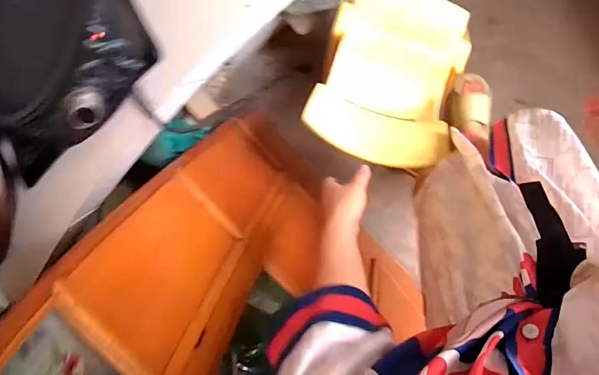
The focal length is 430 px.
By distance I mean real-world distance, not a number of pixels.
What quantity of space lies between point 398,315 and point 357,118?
18.96 inches

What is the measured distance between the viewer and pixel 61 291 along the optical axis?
0.427 metres

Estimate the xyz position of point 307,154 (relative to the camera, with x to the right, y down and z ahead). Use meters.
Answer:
(0.020, -0.086, 1.135)

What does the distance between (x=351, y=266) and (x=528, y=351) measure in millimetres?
241

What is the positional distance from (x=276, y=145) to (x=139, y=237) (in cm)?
59.1

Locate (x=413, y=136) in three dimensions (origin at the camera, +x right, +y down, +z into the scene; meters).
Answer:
(0.213, -0.096, 0.774)

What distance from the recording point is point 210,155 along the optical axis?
861mm

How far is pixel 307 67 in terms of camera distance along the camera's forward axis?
1.133 m

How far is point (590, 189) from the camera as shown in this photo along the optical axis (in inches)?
20.20

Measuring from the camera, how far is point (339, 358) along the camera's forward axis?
0.344m

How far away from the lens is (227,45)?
453 millimetres

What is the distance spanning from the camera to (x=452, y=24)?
0.848 meters

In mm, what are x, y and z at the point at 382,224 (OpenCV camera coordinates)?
(251, 114, 1283)

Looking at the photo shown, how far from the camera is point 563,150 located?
0.591m

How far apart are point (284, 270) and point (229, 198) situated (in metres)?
0.172

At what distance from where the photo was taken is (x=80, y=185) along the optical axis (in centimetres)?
50.7
